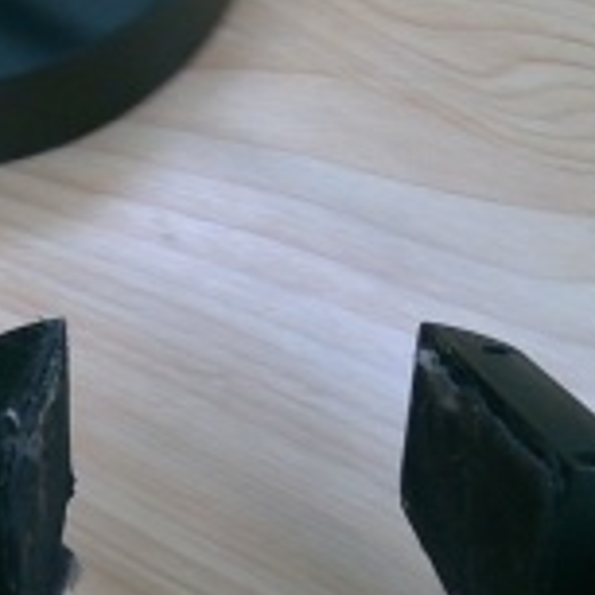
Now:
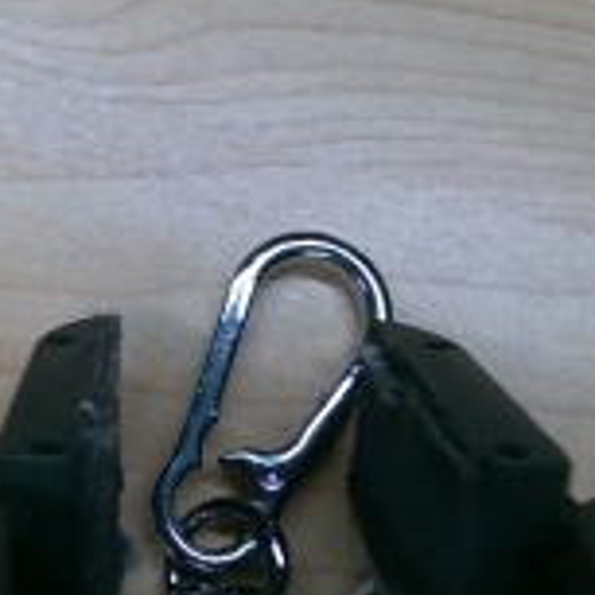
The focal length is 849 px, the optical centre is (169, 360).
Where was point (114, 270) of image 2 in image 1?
[543, 263]
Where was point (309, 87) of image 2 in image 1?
out of view
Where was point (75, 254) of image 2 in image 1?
[520, 249]
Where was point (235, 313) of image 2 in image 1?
out of view
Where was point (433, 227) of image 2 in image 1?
out of view
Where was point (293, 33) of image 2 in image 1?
out of view
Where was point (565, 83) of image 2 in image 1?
out of view
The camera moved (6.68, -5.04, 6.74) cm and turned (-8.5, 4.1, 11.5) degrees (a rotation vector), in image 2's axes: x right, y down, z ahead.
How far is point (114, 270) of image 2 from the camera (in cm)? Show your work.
Same point in image 1: (543, 263)
Lens distortion: small
Without the rotation = (543, 263) rotated by (8.5, -4.1, -11.5) degrees = (445, 69)
Shift in x = 445 - 114 = 331 px
Pixels from centre = 445 - 169 = 276 px
Depth = (focal length · move right - pixels from centre · move ahead) / shift = (849 · 6.68 - 276 · 6.74) / 331 = (5671.32 - 1860.24) / 331 = 3811.08 / 331 = 11.5 cm
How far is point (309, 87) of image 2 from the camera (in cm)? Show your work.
Same point in image 1: out of view, so can't triangulate
Estimated depth ≈ 11.7 cm
